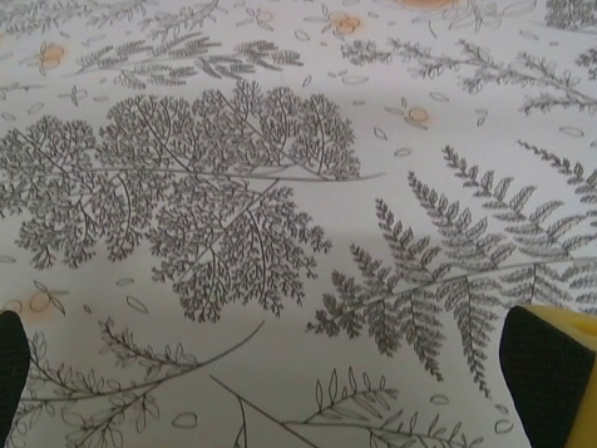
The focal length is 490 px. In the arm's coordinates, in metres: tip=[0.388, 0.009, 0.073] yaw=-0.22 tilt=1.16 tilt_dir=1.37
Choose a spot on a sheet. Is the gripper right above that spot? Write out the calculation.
Sheet: at (261, 129)
Where the gripper would land: (272, 408)
Error right in the picture ≈ -0.002 m
Error up in the picture ≈ 0.105 m
Picture right, in the arm's axes = (cos(yaw), sin(yaw)) = (cos(-0.22), sin(-0.22)) = (0.976, -0.218)
Picture up, in the arm's axes = (-sin(yaw), cos(yaw)) = (0.218, 0.976)
Move = error right × picture right + error up × picture up = -0.002 × (0.976, -0.218) + 0.105 × (0.218, 0.976) = (0.021, 0.103) m
Target = tip + move = (0.388, 0.009) + (0.021, 0.103) = (0.409, 0.112) m
Distance to move = √(0.021² + 0.103²) = 0.105 m
Lined up (within 0.02 m)? 0.105 ≥ 0.02, so no
